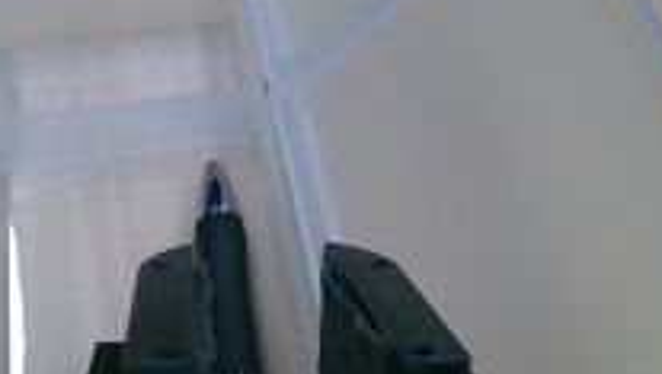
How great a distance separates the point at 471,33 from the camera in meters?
0.203

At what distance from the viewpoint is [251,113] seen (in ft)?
0.588

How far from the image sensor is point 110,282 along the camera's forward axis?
150 millimetres

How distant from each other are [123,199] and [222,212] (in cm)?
2.5

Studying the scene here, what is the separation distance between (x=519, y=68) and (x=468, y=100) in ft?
0.061

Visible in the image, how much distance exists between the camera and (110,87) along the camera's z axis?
178 millimetres

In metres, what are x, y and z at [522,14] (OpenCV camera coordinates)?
(0.051, -0.047, 0.210)

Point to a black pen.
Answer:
[225,266]

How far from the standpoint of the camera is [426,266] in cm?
16.4

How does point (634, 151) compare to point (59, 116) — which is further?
point (634, 151)

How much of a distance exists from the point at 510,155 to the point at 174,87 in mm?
86

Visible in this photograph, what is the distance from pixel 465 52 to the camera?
20.0cm

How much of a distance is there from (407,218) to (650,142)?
0.223 ft

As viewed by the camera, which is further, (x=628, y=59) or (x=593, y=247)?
(x=628, y=59)

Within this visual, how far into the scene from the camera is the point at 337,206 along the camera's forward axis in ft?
0.554

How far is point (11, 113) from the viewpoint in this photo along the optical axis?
0.556ft

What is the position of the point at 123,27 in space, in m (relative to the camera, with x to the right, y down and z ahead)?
(-0.058, -0.044, 0.189)

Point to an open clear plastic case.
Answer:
(516, 190)

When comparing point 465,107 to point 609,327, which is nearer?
point 609,327
